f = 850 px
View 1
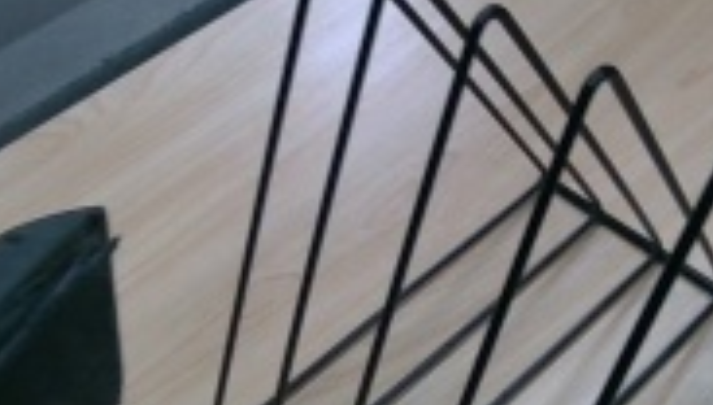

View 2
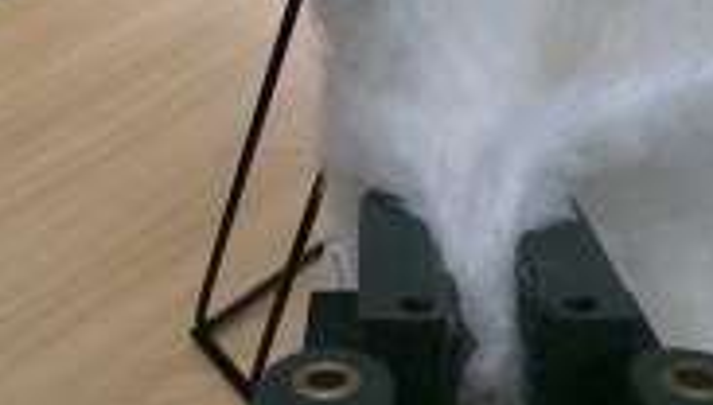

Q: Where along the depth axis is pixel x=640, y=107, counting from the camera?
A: Estimated at 9.4 centimetres.
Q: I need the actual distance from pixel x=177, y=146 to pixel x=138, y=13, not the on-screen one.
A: Roughly 8.9 centimetres in a straight line.
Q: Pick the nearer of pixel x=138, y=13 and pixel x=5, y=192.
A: Pixel x=5, y=192 sits closer.
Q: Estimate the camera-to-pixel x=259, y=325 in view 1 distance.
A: Depth: 36.0 centimetres.
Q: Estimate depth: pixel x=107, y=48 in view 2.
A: Looks like 37.4 centimetres.
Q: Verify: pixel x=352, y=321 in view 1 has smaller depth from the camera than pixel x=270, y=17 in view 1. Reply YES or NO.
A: YES.
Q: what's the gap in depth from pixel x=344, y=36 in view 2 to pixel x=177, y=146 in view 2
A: 24.3 centimetres behind.
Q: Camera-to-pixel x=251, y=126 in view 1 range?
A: It's about 44.4 centimetres away.
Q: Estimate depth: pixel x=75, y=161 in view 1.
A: Its depth is about 44.5 centimetres.
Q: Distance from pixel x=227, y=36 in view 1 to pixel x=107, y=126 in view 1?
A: Close to 9.0 centimetres.
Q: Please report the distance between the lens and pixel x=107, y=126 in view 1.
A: Estimated at 46.1 centimetres.
